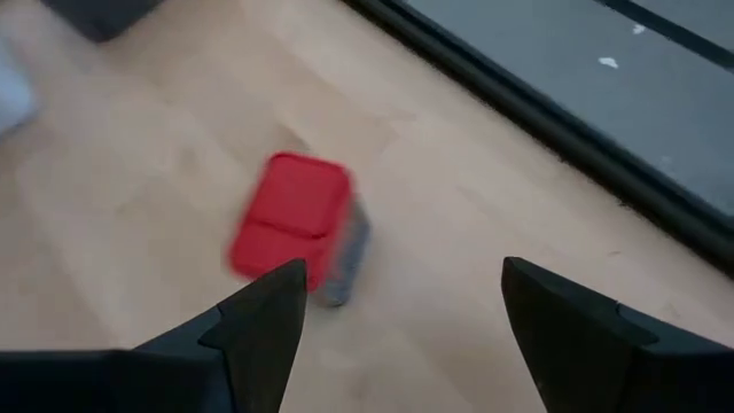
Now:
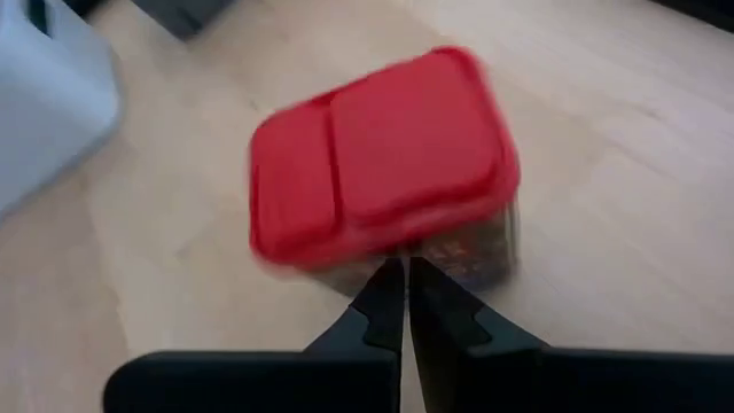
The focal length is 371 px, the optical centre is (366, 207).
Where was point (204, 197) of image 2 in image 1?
[132, 170]
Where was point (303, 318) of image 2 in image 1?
[216, 243]
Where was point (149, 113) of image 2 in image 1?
[69, 103]
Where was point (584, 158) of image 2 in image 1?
[379, 142]
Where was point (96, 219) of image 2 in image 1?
[26, 191]
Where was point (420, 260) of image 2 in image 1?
on the gripper
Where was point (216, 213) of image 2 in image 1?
[143, 182]
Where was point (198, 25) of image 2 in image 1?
[112, 36]
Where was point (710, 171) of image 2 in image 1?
[434, 148]
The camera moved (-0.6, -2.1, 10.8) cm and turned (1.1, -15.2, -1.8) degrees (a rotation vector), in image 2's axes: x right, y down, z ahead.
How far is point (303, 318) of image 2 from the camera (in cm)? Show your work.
Same point in image 1: (216, 243)
Lens distortion: small
Without the rotation = (216, 243) rotated by (-1.1, 15.2, 1.8) degrees = (320, 245)
Parallax in y = 245 - 318 = -73 px
Pixels from centre = 245 - 207 = 38 px
Depth = (focal length * move down - pixels from centre * move ahead) / parallax = (371 * (-2.1) - 38 * 10.8) / (-73) = (-779.1 - 410.4) / (-73) = -1189.5 / (-73) = 16.3 cm
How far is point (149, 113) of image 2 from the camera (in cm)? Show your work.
Same point in image 1: (69, 103)
Lens distortion: small
Without the rotation = (69, 103) rotated by (-1.1, 15.2, 1.8) degrees = (208, 119)
Parallax in x = 208 - 149 = 59 px
Pixels from centre = 208 - 366 = -158 px
Depth = (focal length * move right - pixels from centre * move ahead) / parallax = (371 * (-0.6) - (-158) * 10.8) / 59 = (-222.6 - (-1706.4)) / 59 = 1483.8 / 59 = 25.1 cm
